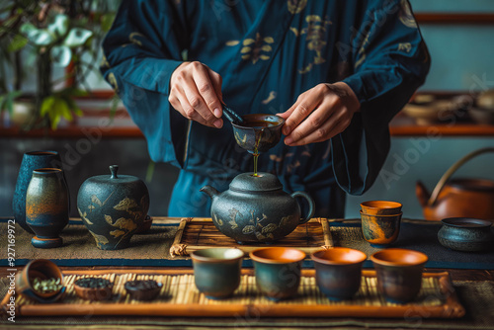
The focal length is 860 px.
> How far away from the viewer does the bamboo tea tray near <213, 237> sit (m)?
1.323 meters
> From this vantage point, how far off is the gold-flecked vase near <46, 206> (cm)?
127.7 centimeters
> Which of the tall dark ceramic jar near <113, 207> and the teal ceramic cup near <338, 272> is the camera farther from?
the tall dark ceramic jar
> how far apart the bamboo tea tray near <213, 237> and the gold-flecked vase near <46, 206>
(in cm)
25.5 centimeters
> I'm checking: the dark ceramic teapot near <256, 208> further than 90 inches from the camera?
no
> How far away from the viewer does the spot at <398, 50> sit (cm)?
145.4 centimeters
